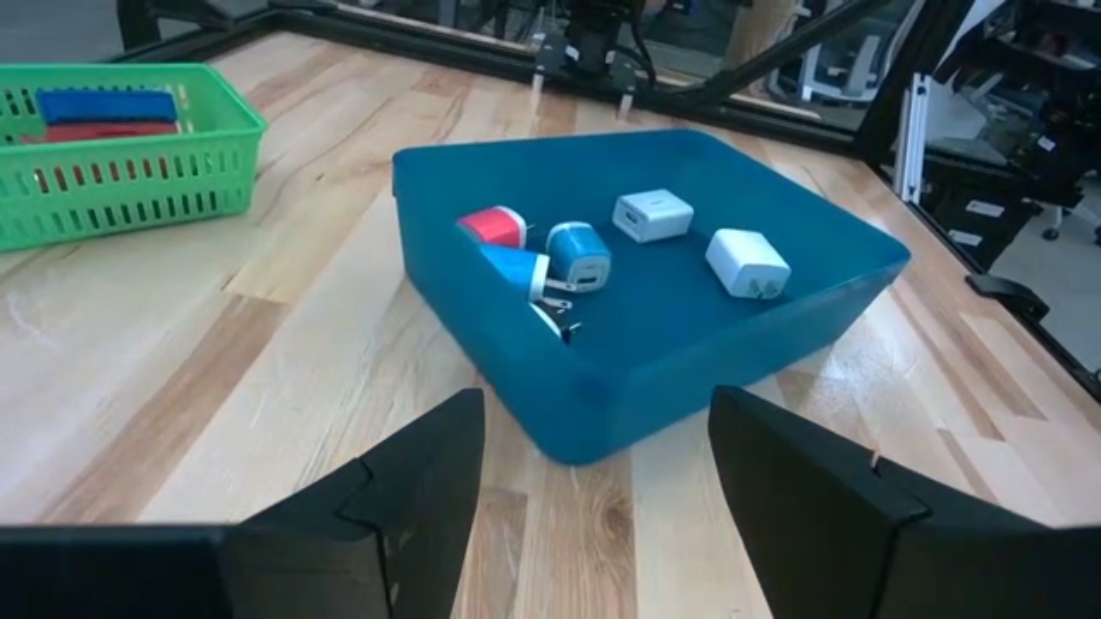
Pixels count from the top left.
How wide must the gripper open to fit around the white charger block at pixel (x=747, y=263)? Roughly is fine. That'd be about 6 centimeters.
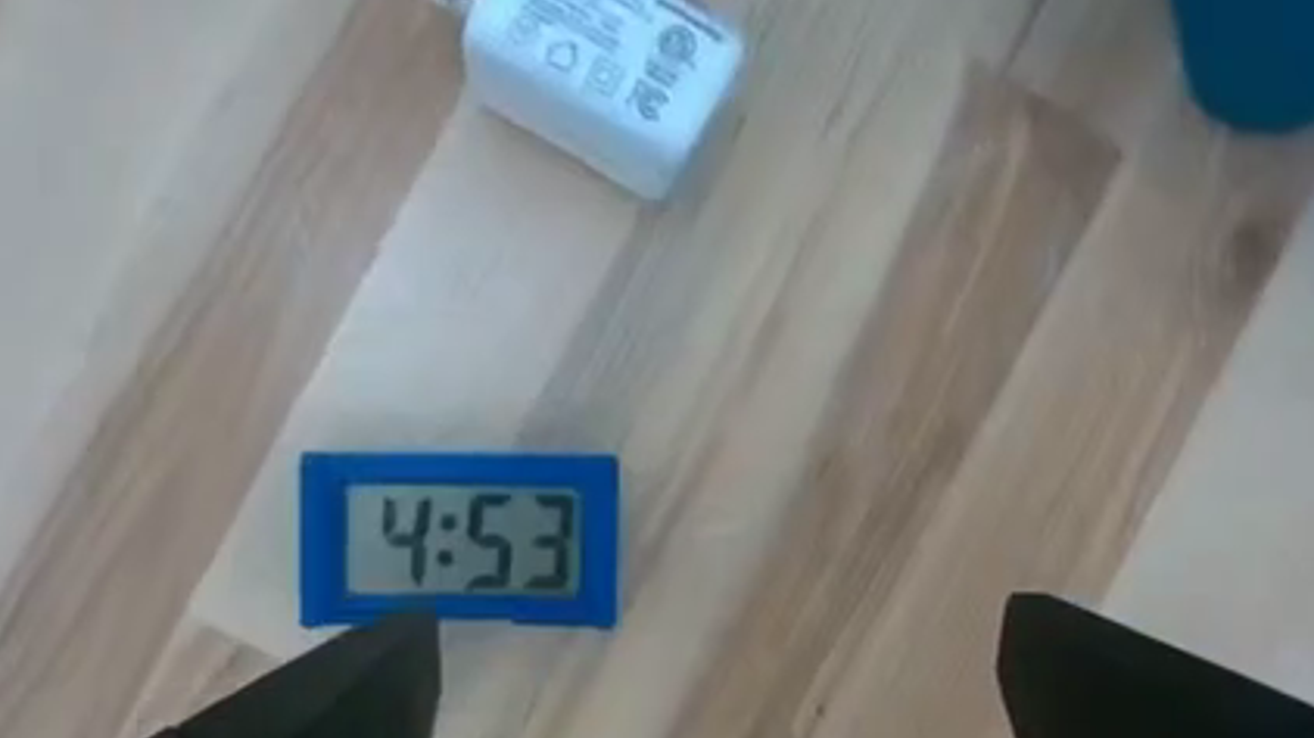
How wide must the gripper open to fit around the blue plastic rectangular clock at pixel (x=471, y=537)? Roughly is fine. That'd be about 3 centimeters.
